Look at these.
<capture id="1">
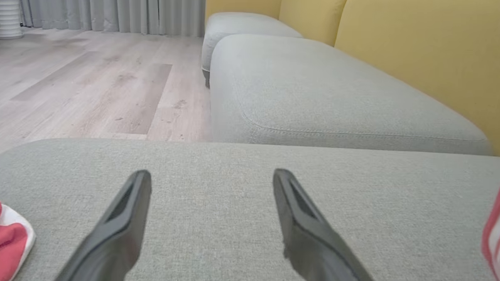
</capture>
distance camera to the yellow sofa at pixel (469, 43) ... 84.1 cm
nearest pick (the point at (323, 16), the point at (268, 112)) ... the point at (268, 112)
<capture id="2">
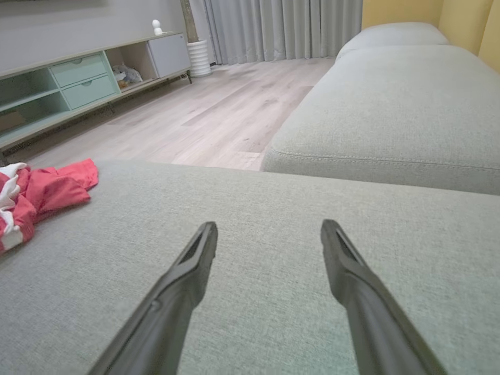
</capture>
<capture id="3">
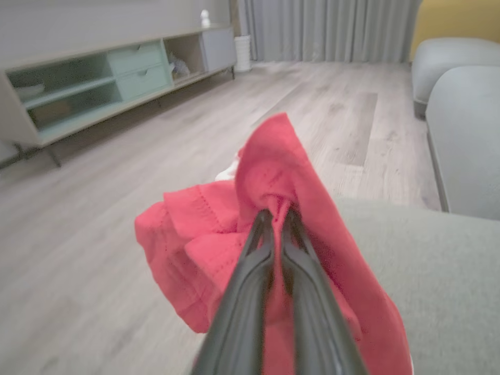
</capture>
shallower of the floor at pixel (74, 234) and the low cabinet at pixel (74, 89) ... the floor
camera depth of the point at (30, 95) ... 140.6 cm
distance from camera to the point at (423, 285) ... 23.1 cm
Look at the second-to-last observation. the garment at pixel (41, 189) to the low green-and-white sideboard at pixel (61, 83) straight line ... 196.6 cm
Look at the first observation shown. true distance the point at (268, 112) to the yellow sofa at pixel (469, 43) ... 58.4 cm
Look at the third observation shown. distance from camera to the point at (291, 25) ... 327.4 cm
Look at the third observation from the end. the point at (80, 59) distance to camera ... 218.2 cm
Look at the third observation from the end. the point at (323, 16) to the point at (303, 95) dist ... 123.9 cm
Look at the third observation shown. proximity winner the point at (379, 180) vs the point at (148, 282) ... the point at (148, 282)
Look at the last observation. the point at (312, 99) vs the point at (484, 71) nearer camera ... the point at (484, 71)
